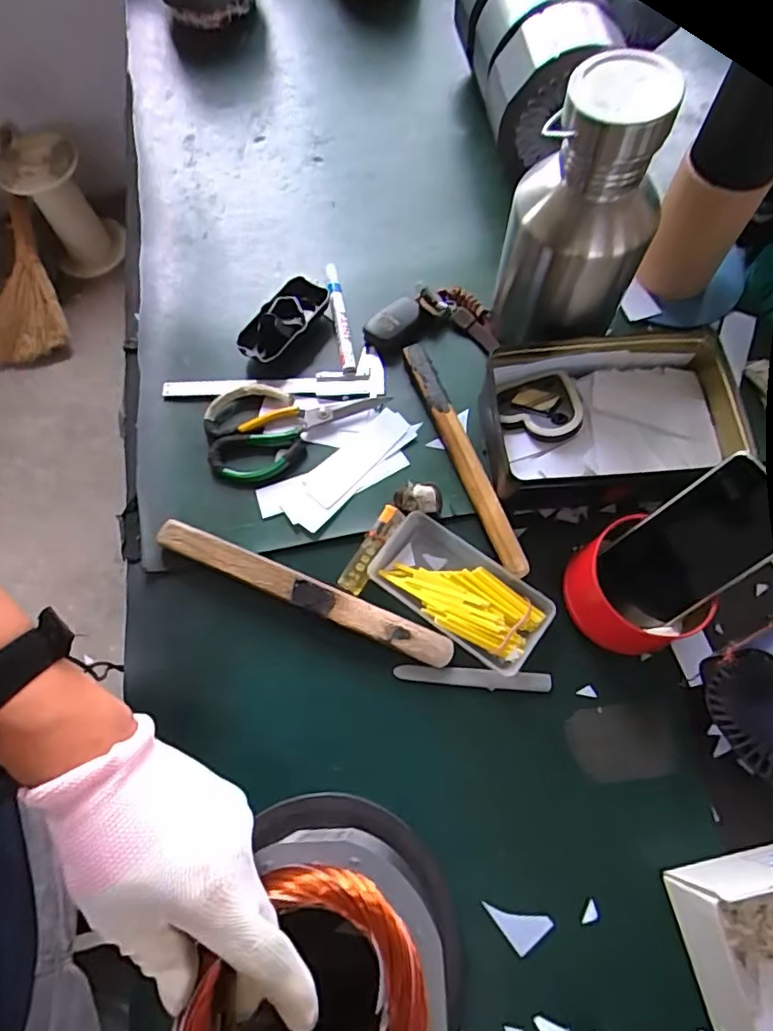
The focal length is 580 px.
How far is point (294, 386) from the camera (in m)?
0.599
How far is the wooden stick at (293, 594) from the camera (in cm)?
51.1
